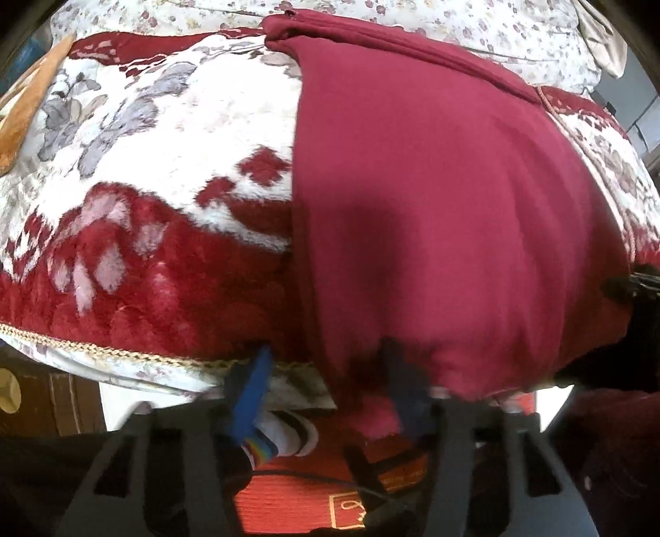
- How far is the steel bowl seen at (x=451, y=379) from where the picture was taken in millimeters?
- Not visible.
- how far away is pixel (x=303, y=284) from the camera in this shot
Measure in millimeters.
- About 112 mm.
- What's the distance to the plush floral blanket seen at (x=136, y=172) from the camera position in millimeters?
- About 107 mm.
- Estimate the true distance between pixel (x=219, y=325) and pixel (x=427, y=109). Measure in millimeters.
- About 190 mm.
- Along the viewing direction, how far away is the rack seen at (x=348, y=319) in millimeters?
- Not in view.
